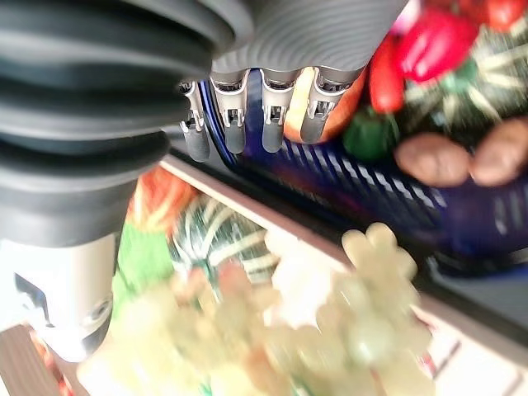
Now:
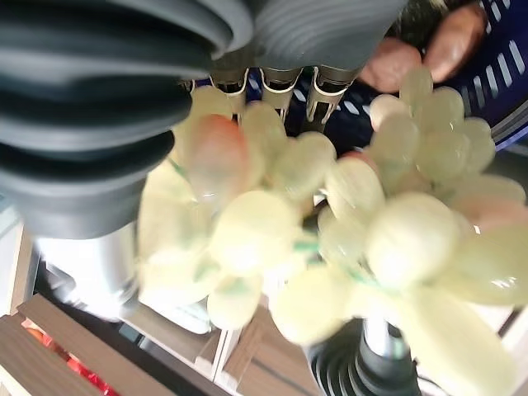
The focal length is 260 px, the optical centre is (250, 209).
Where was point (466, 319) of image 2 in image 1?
out of view
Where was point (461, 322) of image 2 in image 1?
out of view
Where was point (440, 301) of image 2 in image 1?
out of view
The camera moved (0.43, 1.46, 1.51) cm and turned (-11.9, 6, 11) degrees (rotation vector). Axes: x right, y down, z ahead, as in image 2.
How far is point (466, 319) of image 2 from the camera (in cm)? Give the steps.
Same point in image 1: out of view, so can't triangulate
Estimated depth: about 8.8 cm
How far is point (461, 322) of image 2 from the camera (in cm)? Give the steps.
Same point in image 1: out of view, so can't triangulate
Estimated depth: about 8.8 cm
